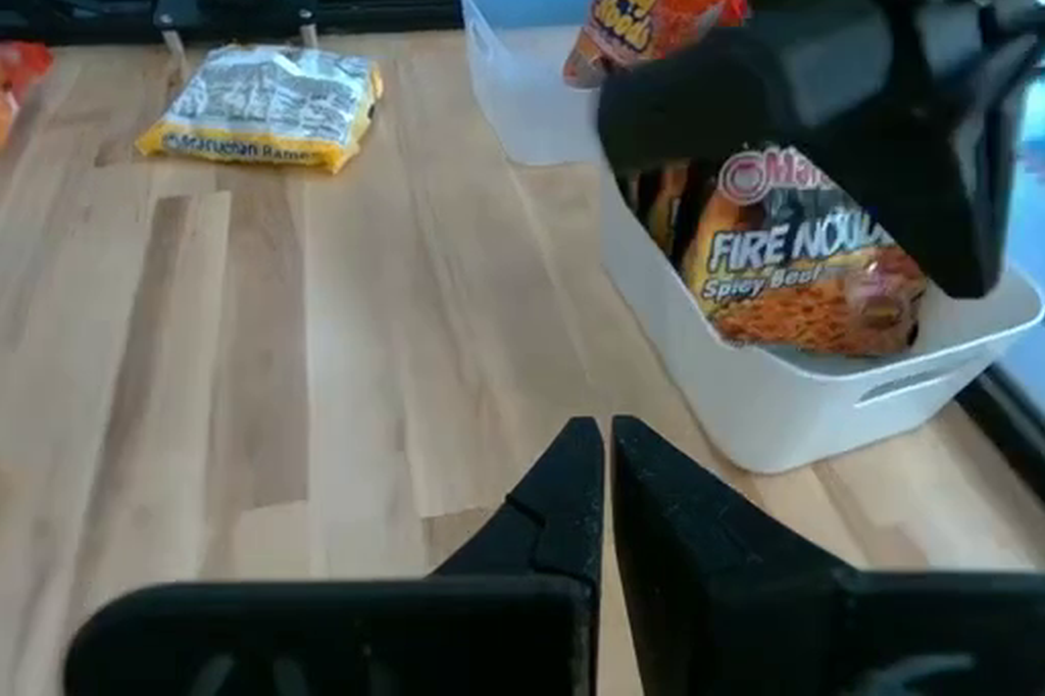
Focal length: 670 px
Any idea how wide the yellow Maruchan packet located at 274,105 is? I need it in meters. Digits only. 0.127
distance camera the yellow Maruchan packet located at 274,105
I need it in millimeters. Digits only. 435
